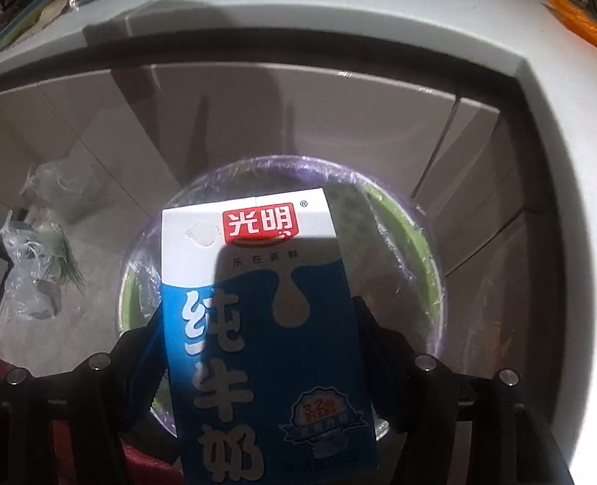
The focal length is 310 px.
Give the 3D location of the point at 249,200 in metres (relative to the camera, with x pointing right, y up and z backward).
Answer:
(-0.018, 0.015, -0.112)

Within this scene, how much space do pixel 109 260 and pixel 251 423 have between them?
117.5cm

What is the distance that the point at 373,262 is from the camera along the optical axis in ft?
0.903

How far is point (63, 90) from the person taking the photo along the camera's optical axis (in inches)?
9.58

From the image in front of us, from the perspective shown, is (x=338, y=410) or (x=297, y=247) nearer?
(x=338, y=410)

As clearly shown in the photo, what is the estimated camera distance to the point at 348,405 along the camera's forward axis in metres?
0.086

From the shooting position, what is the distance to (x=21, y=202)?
3.467 ft

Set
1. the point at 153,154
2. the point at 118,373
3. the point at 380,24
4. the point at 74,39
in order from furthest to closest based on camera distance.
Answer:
the point at 153,154, the point at 74,39, the point at 380,24, the point at 118,373

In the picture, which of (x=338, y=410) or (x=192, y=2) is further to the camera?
(x=192, y=2)

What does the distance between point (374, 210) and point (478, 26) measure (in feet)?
0.565

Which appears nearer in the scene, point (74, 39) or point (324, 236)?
point (324, 236)

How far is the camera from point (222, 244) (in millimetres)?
105

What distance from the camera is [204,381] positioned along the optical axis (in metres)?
0.085

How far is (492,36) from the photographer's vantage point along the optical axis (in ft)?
0.416

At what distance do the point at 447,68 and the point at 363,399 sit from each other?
0.636 ft

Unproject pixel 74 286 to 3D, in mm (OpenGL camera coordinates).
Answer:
(-885, -193, -973)

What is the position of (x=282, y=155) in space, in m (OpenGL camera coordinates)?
(-0.015, 0.085, -0.292)

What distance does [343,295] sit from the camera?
0.102 metres

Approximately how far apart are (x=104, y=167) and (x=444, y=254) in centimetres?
50.1

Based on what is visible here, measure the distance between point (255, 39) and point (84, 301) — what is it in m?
1.171

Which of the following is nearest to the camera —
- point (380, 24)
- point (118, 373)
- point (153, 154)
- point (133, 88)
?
point (118, 373)

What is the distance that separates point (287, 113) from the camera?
0.239 m

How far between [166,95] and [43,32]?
193 mm
